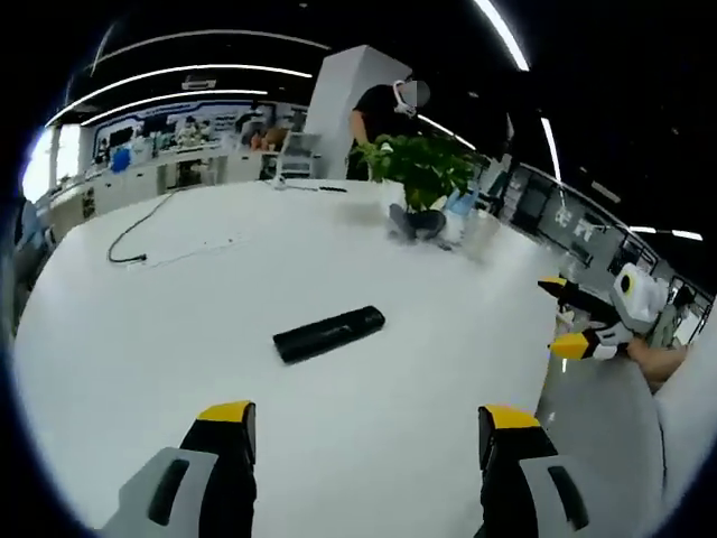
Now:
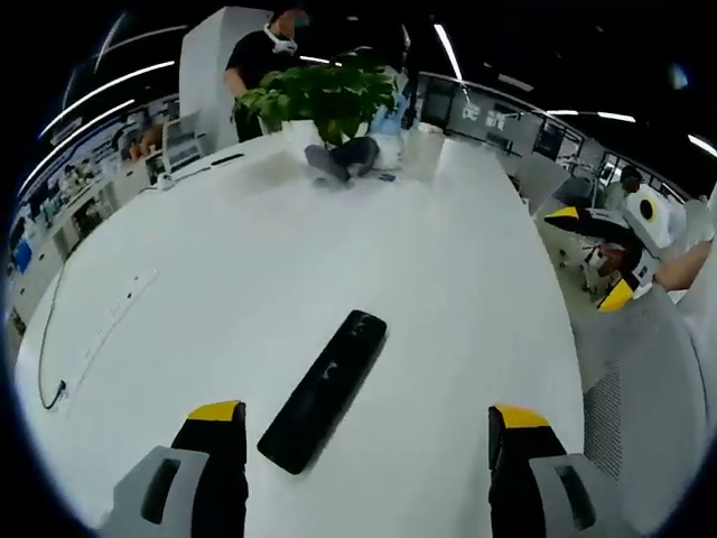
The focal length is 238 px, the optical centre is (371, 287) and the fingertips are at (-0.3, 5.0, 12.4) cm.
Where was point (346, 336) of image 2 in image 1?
[358, 317]
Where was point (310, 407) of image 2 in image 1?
[310, 344]
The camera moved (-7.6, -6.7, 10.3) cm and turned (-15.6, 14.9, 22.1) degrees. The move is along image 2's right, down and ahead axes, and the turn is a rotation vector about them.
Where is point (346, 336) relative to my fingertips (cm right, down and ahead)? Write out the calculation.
Match in image 1: (358, 317)
Lens distortion: small
Without the rotation = (358, 317) rotated by (15.6, -14.9, -22.1) degrees = (295, 268)
Parallax in y = 268 - 336 = -68 px
Pixels from centre = 268 - 287 = -19 px
Depth = (focal length * move down - pixels from centre * move ahead) / parallax = (238 * (-6.7) - (-19) * 10.3) / (-68) = (-1594.6 - (-195.7)) / (-68) = -1398.9 / (-68) = 20.6 cm
Right of the camera = (x - centre x) * depth / focal length = (346 - 371) * 20.6 / 238 = -2.2 cm
Down from the camera = (y - centre y) * depth / focal length = (336 - 287) * 20.6 / 238 = 4.2 cm
Offset = (right, down, depth) - fingertips = (-2.2, 4.2, 20.6) - (-0.3, 5.0, 12.4) = (-1.9, -0.8, 8.2) cm
If I closed now, would that point be between the fingertips? no
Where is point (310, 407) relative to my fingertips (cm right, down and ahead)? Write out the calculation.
Match in image 1: (310, 344)
Lens distortion: too large to triangulate
Estimated depth ~ 15.8 cm
Right of the camera ~ -4.5 cm
Down from the camera ~ 9.0 cm
Offset = (right, down, depth) - fingertips = (-4.5, 9.0, 15.8) - (-0.3, 5.0, 12.4) = (-4.2, 4.0, 3.4) cm
If I closed now, would that point be between the fingertips? no
